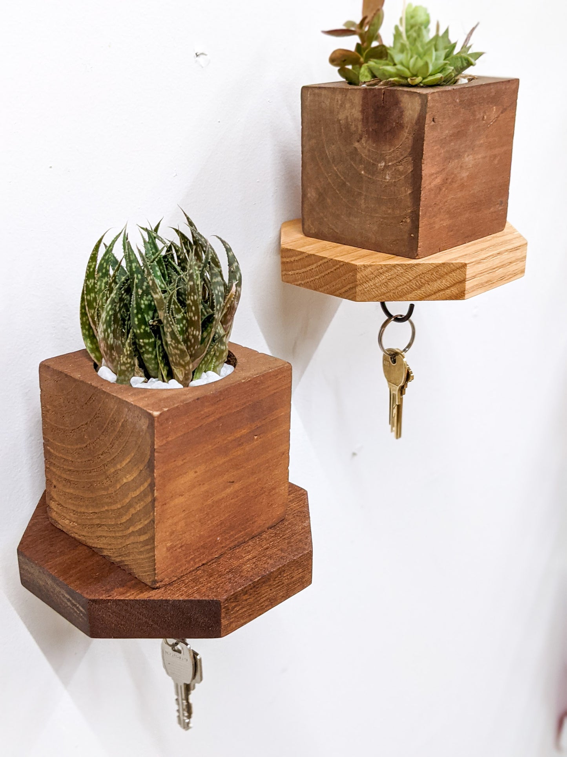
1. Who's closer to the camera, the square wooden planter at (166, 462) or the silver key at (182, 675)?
the square wooden planter
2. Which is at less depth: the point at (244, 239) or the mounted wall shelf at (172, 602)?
the mounted wall shelf at (172, 602)
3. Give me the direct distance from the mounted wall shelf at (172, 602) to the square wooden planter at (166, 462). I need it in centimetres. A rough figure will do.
about 7 cm
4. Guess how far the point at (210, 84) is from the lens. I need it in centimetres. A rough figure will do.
about 67 cm
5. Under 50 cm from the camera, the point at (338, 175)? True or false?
false
